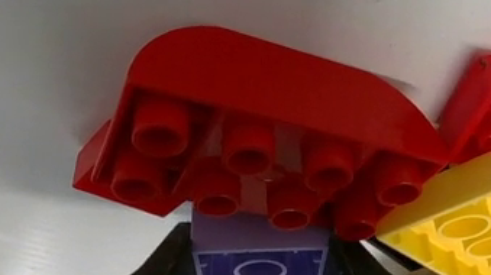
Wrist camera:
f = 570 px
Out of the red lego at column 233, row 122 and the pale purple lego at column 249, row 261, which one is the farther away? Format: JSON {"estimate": "pale purple lego"}
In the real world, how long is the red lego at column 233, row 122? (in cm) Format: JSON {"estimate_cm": 5.9}
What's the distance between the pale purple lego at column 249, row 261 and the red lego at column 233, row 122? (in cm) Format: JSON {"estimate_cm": 4.7}
